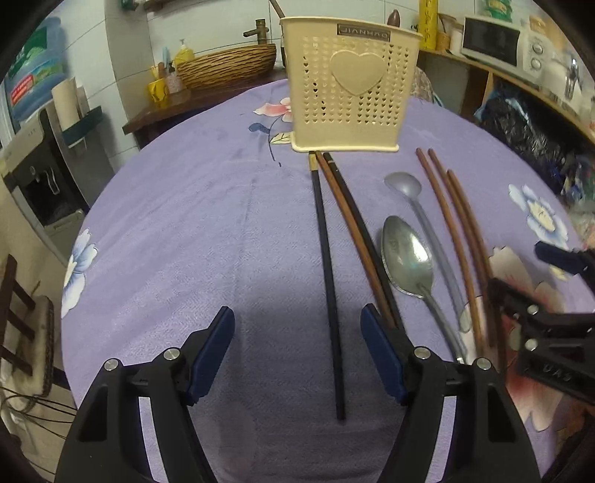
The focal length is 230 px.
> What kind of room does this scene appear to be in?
It appears to be a kitchen, with a microwave and counters in the background.
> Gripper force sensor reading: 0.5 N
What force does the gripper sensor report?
0.5 N
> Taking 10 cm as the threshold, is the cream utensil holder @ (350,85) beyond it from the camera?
yep
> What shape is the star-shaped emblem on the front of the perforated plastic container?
It's a heart, not a star.
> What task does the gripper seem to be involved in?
Sorting or picking up utensils
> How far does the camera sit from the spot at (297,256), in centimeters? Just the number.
15.3
